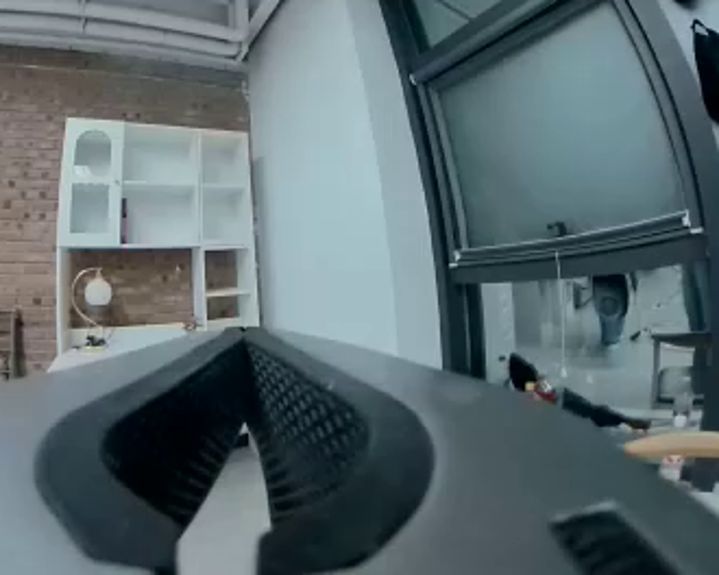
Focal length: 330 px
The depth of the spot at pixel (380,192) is 4 ft.
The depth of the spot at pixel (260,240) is 7 ft.
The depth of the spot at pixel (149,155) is 5 ft.
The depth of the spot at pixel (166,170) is 5 ft.
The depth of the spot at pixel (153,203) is 5 ft.
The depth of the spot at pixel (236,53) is 5 ft.
